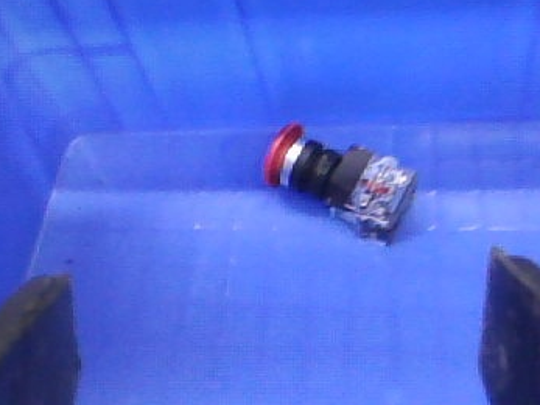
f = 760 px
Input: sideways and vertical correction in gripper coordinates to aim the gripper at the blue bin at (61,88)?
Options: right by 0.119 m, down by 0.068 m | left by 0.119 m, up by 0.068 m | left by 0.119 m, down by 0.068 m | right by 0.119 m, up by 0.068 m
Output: left by 0.119 m, down by 0.068 m
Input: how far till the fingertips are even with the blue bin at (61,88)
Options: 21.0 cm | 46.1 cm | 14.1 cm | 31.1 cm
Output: 31.1 cm
